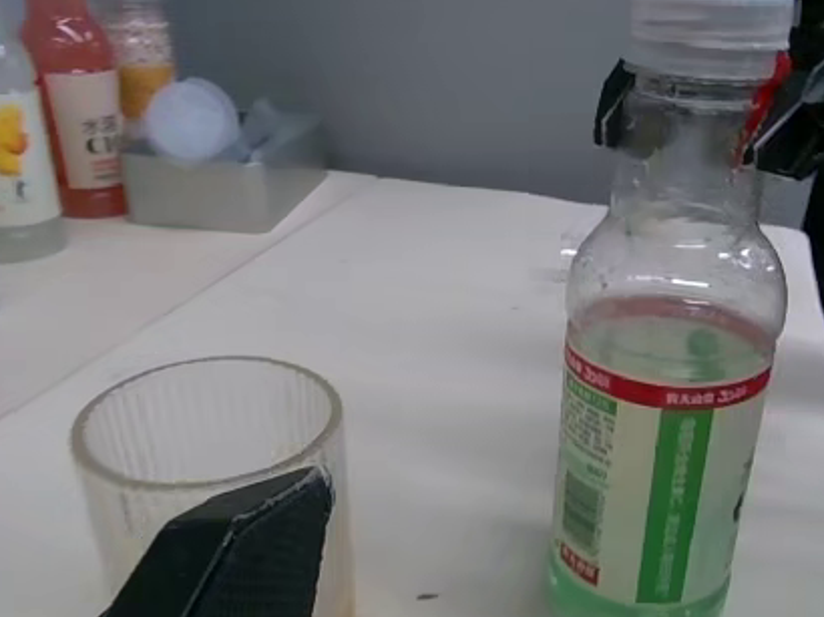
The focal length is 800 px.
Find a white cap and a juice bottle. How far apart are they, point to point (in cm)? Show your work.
White cap: at (696, 29), depth ≈ 18.4 cm
Juice bottle: at (678, 290), depth ≈ 21.0 cm
Difference in the image plane ≈ 5.7 cm
Depth difference = 21.0 − 18.4 = 2.6 cm
Straight-line distance = √(difference in the image plane² + depth difference²) = √(5.7² + 2.6²) = 6.3 cm
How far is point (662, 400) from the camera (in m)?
0.218
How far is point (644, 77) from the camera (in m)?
0.194
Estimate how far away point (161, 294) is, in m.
0.490
